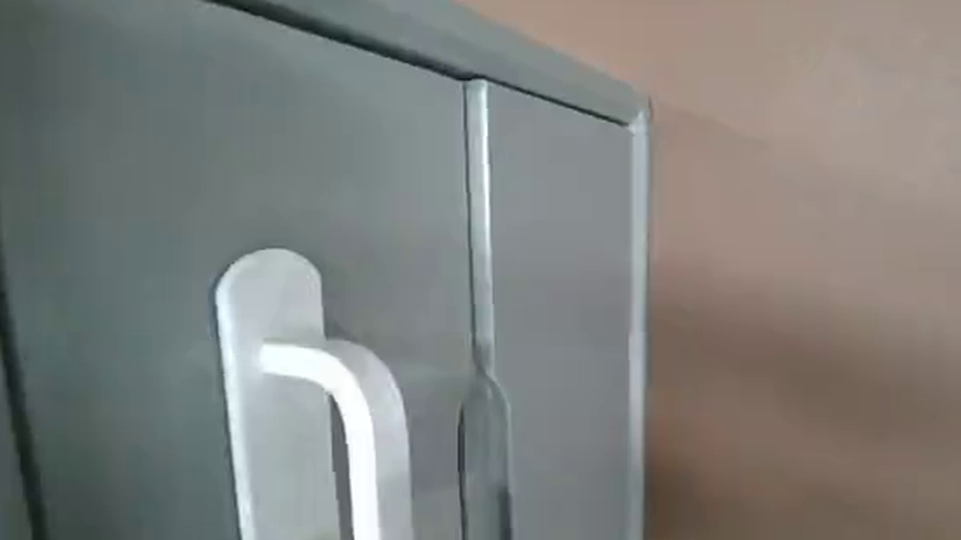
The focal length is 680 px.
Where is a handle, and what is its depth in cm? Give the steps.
Pixel: (283, 367)
Edges: (239, 524), (411, 506)
Size in the image = √((411 − 239)² + (524 − 506)²) = 173 px
Actual size ≈ 3.9 cm
Distance = focal length × actual size ÷ size in the image = 680 × 3.9 ÷ 173 = 15.3 cm
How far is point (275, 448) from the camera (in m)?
0.15
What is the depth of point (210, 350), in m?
0.14
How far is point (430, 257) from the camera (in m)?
0.21
